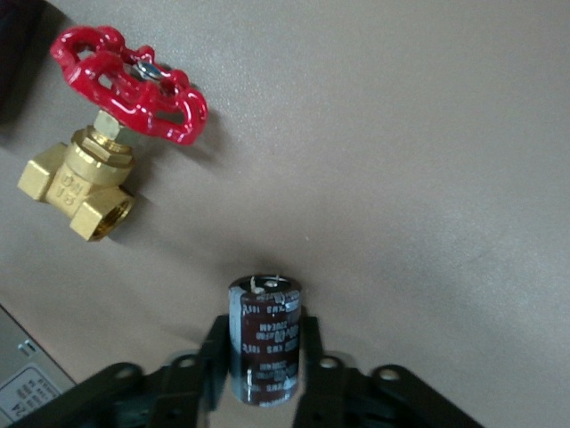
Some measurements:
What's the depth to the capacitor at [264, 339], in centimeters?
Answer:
13.2 cm
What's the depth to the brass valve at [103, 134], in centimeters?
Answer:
12.2 cm
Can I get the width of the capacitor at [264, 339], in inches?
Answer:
1.1 in
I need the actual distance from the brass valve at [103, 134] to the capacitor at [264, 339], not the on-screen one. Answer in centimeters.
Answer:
9.6 cm
